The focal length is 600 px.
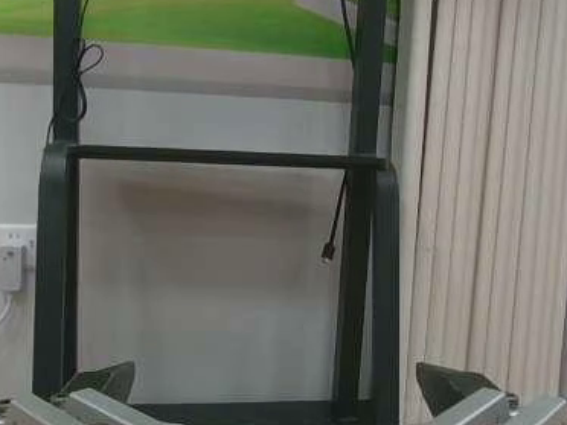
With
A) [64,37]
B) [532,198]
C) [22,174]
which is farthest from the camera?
[532,198]

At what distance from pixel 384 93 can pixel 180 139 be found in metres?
0.418

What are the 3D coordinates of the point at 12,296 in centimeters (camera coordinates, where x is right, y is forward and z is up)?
(-50.8, 108.2, -15.7)

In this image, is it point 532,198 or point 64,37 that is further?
point 532,198

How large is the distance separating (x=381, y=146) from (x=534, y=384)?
0.562 meters

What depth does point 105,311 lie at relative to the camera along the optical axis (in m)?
1.131

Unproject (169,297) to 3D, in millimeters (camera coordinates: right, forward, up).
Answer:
(-225, 1161, -169)

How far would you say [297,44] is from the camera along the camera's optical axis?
1.168 meters

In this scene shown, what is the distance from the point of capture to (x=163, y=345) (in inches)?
45.98

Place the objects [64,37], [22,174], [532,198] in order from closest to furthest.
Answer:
[64,37]
[22,174]
[532,198]

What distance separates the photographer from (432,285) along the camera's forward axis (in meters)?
1.129

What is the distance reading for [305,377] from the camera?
1254 mm

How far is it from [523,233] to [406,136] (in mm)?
308

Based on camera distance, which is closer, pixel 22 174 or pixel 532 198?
pixel 22 174

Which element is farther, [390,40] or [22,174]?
[390,40]

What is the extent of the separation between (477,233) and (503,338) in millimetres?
220

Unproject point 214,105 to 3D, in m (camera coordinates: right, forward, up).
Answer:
(-0.133, 1.141, 0.203)

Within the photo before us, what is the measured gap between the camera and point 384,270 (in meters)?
0.951

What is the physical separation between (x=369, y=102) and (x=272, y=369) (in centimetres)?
57.3

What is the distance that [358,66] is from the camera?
3.494ft

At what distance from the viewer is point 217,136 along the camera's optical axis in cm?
115.1

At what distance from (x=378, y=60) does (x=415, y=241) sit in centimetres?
33.3

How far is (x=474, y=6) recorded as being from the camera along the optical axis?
1.094 meters
